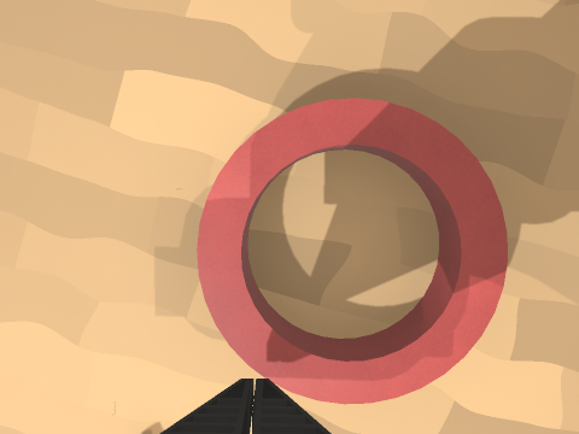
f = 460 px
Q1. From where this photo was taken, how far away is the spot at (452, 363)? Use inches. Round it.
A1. 6in

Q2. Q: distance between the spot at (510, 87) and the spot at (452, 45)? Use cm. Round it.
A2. 3cm

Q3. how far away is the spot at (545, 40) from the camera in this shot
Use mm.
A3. 179mm

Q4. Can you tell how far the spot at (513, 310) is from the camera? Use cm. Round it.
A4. 19cm

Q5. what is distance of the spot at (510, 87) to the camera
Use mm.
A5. 180mm

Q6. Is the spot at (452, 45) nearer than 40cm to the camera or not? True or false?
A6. true

